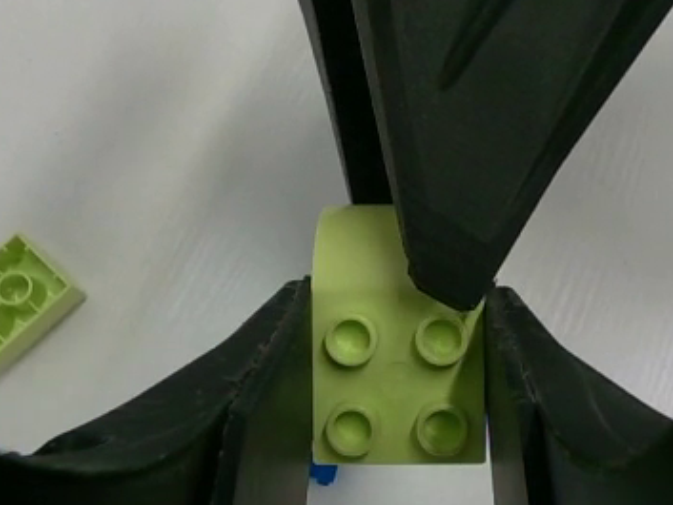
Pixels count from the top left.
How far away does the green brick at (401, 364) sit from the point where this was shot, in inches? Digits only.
5.3
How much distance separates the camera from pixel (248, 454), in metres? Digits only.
0.089
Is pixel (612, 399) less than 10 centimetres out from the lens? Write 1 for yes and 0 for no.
1
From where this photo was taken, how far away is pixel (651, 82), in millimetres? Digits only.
357
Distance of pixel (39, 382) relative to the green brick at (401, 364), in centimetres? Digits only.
22.7
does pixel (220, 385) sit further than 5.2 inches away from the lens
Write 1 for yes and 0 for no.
0
